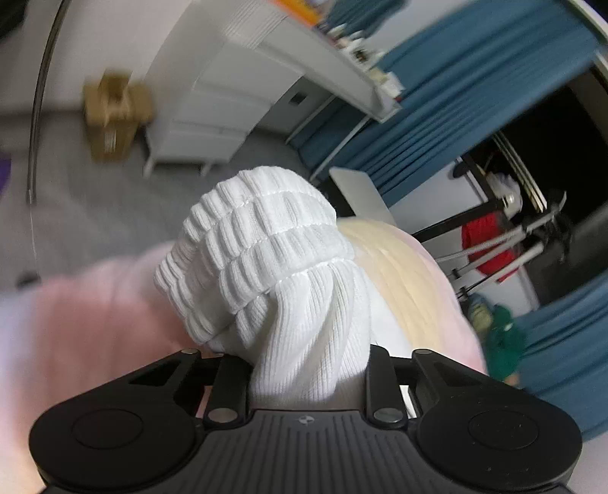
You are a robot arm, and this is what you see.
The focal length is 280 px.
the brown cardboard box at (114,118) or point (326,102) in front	The brown cardboard box at (114,118).
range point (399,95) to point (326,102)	0.526 m.
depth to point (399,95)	1.565 m.
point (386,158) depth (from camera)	1.722 m.
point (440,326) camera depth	0.409 m.
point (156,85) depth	0.792 m.
